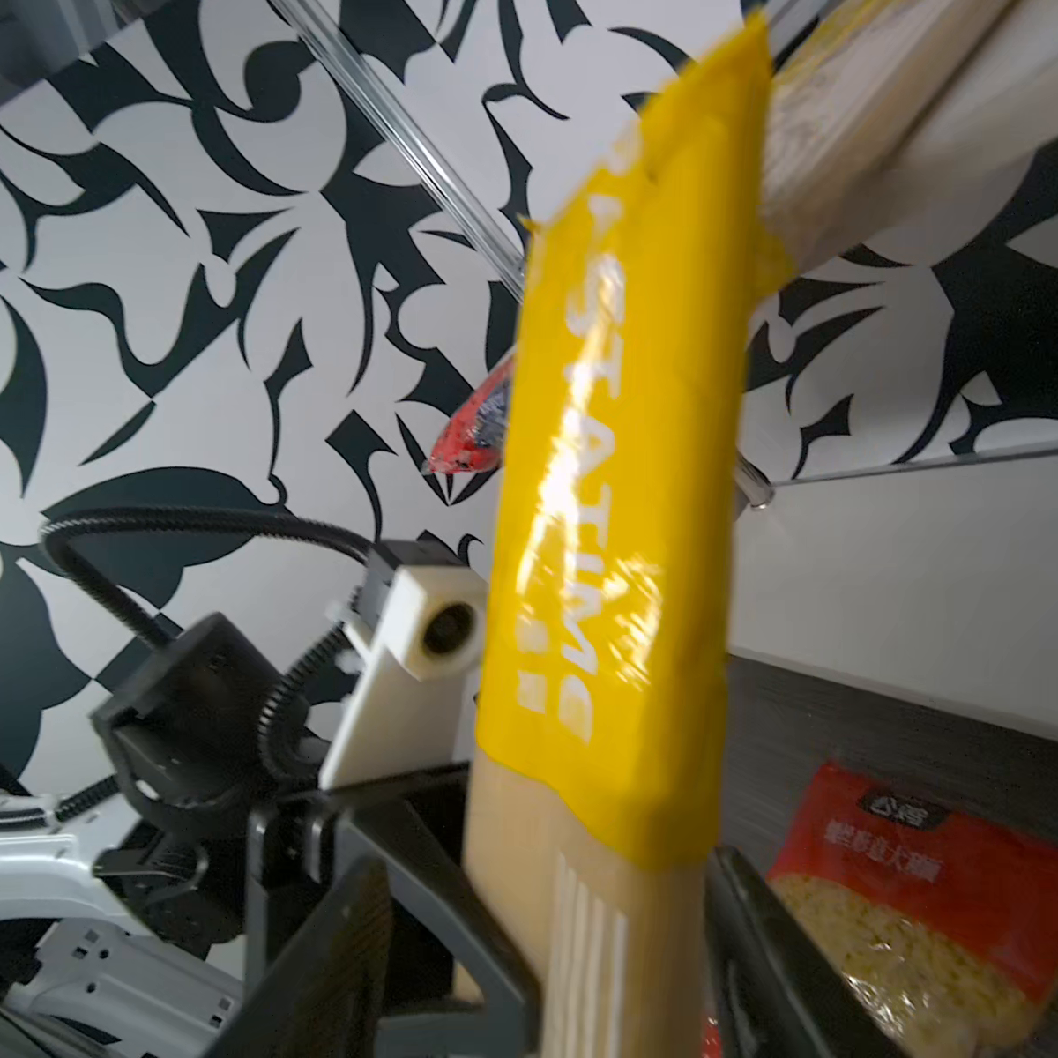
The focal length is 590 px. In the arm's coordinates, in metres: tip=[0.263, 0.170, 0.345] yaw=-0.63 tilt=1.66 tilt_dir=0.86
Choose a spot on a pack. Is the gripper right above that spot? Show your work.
Pack: pixel (619, 548)
Where the gripper would land: below the image
Offset right in the image ≈ 0.033 m
Offset up in the image ≈ 0.039 m
Image right, in the arm's axes = (cos(yaw), sin(yaw)) = (cos(-0.63), sin(-0.63)) = (0.808, -0.589)
Image up, in the arm's axes = (-sin(yaw), cos(yaw)) = (0.589, 0.808)
Move = offset right × image right + offset up × image up = 0.033 × (0.808, -0.589) + 0.039 × (0.589, 0.808) = (0.050, 0.012) m
Target = tip + move = (0.263, 0.170) + (0.050, 0.012) = (0.313, 0.182) m
Distance to move = √(0.050² + 0.012²) = 0.051 m
Lined up (within 0.02 m)? 0.051 ≥ 0.02, so no
